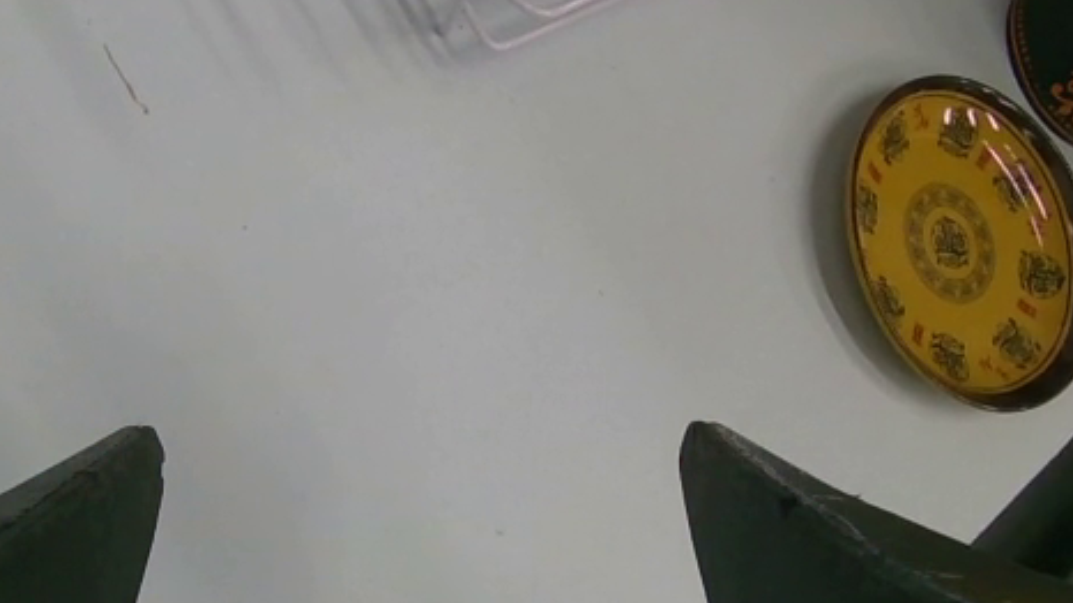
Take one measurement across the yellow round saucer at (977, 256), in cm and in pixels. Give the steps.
Real size ~ 15.0 cm
Edge pixels: (896, 89), (1050, 396)
Apparent size = sqrt((1050 - 896)**2 + (396 - 89)**2) = 343 px
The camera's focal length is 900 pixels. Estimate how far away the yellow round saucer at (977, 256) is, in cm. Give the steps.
Distance = focal length * real size / apparent size = 900 * 15.0 / 343 = 39.4 cm
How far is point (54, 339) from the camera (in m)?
0.263
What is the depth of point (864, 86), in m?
0.403
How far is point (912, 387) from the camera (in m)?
0.382
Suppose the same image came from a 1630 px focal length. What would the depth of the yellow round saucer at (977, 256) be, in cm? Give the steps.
Distance = focal length * real size / apparent size = 1630 * 15.0 / 343 = 71.3 cm
